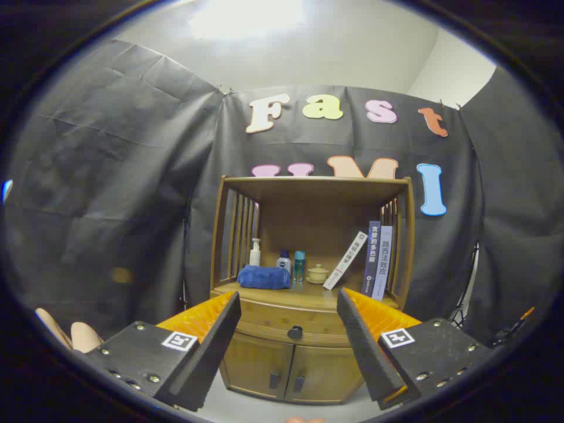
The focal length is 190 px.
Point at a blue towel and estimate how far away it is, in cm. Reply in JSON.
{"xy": [266, 278], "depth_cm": 58.4}
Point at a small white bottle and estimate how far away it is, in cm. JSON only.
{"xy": [255, 239], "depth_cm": 75.1}
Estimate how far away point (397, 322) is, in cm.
8.6
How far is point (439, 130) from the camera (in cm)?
82.6
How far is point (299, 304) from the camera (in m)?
0.466
